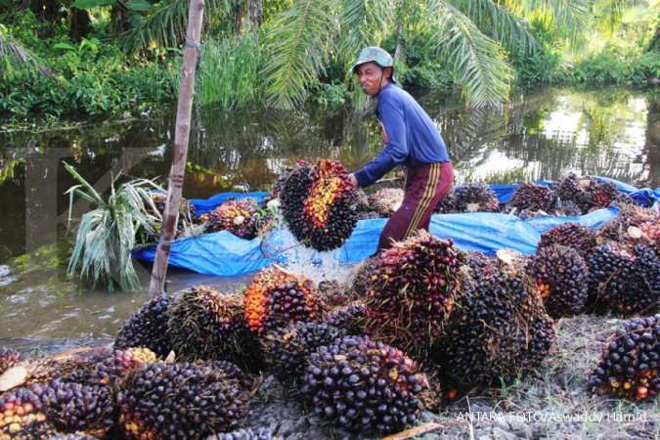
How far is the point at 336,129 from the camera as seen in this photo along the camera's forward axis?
12.7 meters

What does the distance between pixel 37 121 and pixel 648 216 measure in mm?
10270

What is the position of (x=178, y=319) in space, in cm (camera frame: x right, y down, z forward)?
(-65, 43, 250)

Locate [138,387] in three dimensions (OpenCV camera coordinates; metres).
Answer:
(-0.66, 0.58, 2.01)

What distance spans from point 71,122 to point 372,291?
10311 millimetres

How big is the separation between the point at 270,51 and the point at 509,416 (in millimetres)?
9408

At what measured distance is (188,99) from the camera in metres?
2.96

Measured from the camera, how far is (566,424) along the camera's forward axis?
2.01m

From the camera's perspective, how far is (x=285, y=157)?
9391 millimetres

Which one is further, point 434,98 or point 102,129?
point 434,98

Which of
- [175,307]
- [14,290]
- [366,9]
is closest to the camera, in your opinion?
[175,307]

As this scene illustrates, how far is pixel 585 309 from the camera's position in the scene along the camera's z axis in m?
3.27

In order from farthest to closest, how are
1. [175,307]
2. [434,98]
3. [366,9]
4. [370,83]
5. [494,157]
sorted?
[434,98] → [494,157] → [366,9] → [370,83] → [175,307]

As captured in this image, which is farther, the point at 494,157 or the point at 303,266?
the point at 494,157

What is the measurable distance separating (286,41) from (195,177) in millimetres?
2207

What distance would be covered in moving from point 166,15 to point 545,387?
13.0 m

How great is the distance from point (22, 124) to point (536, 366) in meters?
10.4

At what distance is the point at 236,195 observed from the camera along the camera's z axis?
603 cm

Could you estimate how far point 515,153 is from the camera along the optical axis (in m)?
10.3

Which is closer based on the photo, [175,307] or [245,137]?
[175,307]

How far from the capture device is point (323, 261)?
180 inches

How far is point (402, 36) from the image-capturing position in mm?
10250

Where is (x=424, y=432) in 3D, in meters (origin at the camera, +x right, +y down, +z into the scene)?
(0.32, 0.72, 1.97)
